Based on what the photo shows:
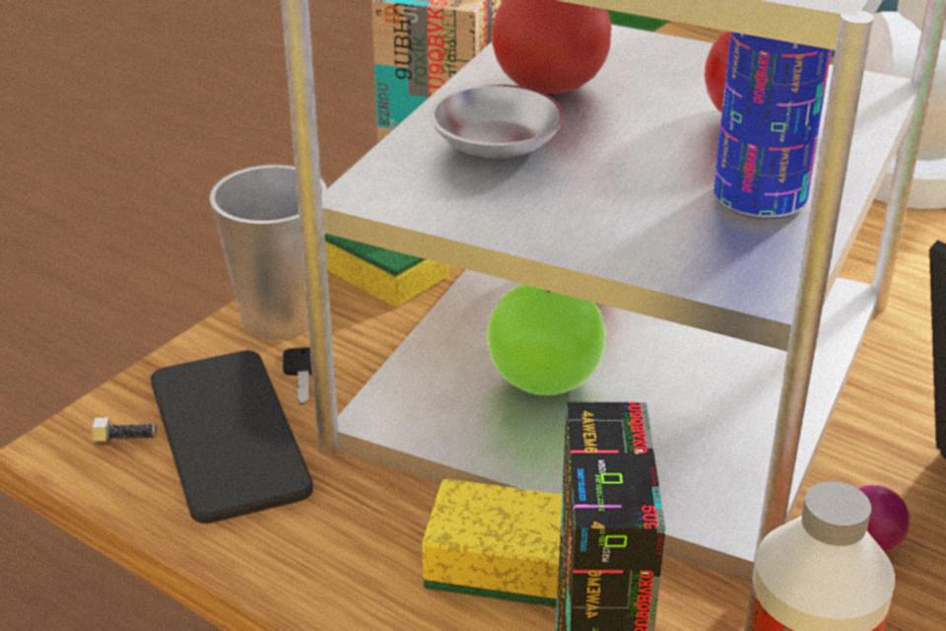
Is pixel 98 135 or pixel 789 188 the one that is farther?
pixel 98 135

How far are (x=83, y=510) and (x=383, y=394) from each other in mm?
200

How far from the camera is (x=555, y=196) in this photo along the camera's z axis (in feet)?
2.605

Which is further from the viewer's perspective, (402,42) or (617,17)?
(617,17)

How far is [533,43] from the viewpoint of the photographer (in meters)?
0.858

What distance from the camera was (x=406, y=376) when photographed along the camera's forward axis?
3.034 feet

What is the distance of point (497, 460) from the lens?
0.855m

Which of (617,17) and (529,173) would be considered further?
(617,17)

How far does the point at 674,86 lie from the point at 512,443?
0.257 meters

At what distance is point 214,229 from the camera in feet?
7.480

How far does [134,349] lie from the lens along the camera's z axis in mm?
2008

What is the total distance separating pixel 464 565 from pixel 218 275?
146.2 centimetres

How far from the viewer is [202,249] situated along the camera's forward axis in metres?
2.228

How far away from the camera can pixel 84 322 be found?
2062 mm

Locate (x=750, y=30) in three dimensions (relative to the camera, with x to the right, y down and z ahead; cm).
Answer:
(12.3, -12.7, 61.9)

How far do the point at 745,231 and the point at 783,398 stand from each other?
0.342 feet

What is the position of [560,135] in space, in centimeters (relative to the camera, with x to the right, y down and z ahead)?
(5.4, -11.0, 85.5)
